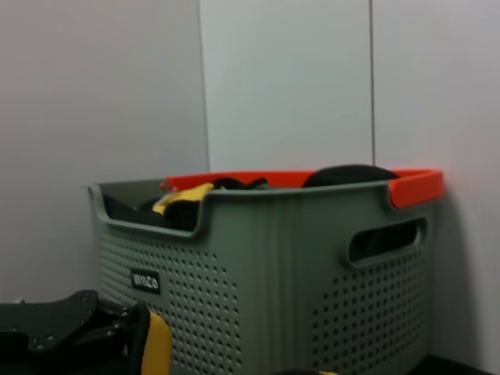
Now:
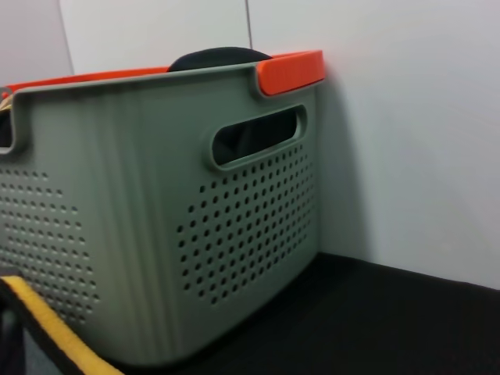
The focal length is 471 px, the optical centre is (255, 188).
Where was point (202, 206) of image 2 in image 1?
[334, 295]
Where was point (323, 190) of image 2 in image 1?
[436, 293]
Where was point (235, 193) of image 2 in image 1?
[361, 287]
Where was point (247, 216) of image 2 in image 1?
[369, 308]
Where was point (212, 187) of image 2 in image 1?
[344, 280]
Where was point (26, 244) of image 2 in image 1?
[185, 309]
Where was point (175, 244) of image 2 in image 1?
[310, 324]
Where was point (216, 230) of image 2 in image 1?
[344, 317]
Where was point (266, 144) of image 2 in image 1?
[389, 247]
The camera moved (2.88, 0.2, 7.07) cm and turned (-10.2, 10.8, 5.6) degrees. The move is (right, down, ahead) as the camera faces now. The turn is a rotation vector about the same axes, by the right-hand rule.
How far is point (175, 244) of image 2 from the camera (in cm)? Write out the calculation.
Same point in image 1: (310, 324)
Lens distortion: small
With the camera's turn undone = (310, 324) rotated by (10.2, -10.8, -5.6) degrees = (229, 235)
Disparity in x = 229 - 175 = 54 px
Pixels from centre = 229 - 255 = -26 px
Depth = (focal length * move right - pixels from centre * move ahead) / disparity = (471 * 2.88 - (-26) * 7.07) / 54 = (1356.48 - (-183.82)) / 54 = 1540.3 / 54 = 28.5 cm
